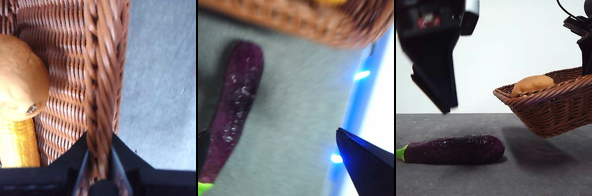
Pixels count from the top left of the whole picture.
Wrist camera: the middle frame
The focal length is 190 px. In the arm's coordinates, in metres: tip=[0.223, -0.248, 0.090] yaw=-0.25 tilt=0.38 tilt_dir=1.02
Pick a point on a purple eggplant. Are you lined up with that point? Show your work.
Purple eggplant: pixel (235, 118)
Going straight down, the gripper lands at: (265, 121)
Error right in the picture: about -0.031 m
Error up in the picture: about 0.008 m
Picture right, in the arm's axes = (cos(yaw), sin(yaw)) = (cos(-0.25), sin(-0.25)) = (0.969, -0.247)
Picture up, in the arm's axes = (-sin(yaw), cos(yaw)) = (0.247, 0.969)
Move = error right * picture right + error up * picture up = -0.031 * (0.969, -0.247) + 0.008 * (0.247, 0.969) = (-0.028, 0.015) m
New position = tip + move = (0.223, -0.248) + (-0.028, 0.015) = (0.195, -0.233) m
Length of the move = sqrt((-0.028)^2 + 0.015^2) = 0.032 m
Lined up (within 0.02 m)? 0.032 >= 0.02, so no
